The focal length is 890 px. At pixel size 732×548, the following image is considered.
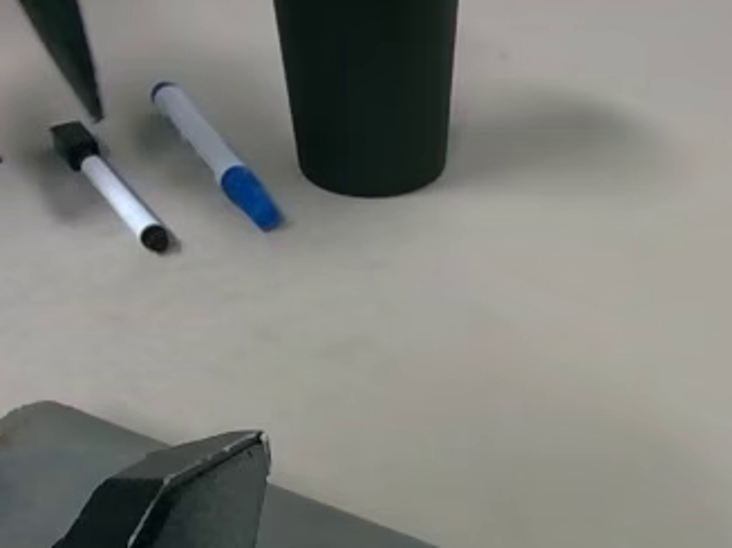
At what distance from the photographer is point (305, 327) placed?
270 mm

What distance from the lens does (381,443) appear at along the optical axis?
0.23 meters

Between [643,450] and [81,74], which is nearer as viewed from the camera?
[643,450]

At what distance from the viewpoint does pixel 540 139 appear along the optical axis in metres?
0.37

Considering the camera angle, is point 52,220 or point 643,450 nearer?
point 643,450

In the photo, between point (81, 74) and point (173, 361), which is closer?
point (173, 361)

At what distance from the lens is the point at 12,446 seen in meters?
0.19

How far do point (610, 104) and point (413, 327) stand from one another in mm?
187

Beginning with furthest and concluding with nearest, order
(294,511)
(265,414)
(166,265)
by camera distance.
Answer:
(166,265), (265,414), (294,511)

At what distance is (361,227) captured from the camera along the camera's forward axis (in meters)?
0.32

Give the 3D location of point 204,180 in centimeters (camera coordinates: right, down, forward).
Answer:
(-6.0, -3.5, 34.8)

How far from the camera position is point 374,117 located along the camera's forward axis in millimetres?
311

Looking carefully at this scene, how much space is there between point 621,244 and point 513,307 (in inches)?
2.18

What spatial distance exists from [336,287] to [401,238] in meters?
0.04

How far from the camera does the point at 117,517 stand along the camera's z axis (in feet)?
0.24

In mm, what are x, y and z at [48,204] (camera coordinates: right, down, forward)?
(-114, -24, 337)

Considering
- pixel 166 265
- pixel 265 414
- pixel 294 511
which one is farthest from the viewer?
pixel 166 265

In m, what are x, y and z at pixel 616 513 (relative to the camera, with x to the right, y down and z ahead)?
(0.060, 0.057, 0.202)

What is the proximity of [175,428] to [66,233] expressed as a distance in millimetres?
113

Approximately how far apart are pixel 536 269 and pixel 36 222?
0.575 feet

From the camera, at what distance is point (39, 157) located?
1.204 feet

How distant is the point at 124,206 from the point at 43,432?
136 millimetres

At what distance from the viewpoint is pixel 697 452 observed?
21.8 centimetres
